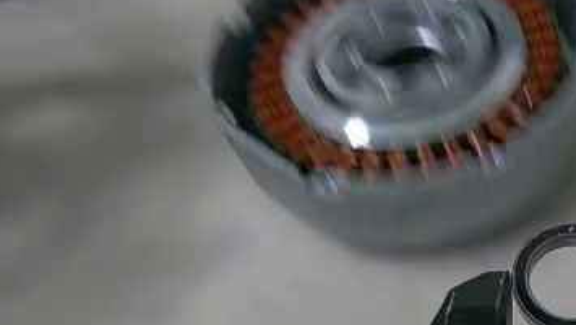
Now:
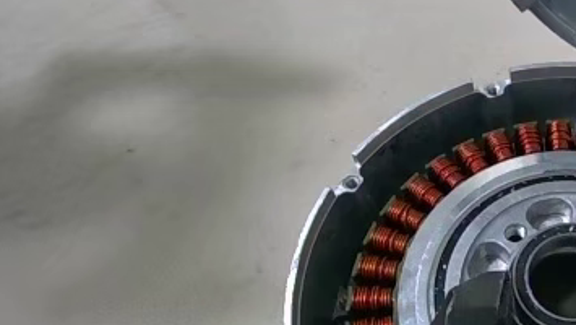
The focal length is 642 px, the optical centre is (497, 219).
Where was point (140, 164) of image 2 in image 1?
[29, 55]
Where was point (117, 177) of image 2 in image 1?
[10, 67]
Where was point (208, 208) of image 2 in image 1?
[93, 71]
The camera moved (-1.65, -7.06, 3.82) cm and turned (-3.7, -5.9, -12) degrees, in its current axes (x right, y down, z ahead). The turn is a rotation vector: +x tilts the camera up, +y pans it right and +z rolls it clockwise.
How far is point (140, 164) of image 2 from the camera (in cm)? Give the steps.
Match in image 1: (29, 55)
Lens distortion: too large to triangulate
Estimated depth ≈ 15.0 cm
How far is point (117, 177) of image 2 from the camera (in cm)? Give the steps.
Match in image 1: (10, 67)
Lens distortion: too large to triangulate
Estimated depth ≈ 14.9 cm
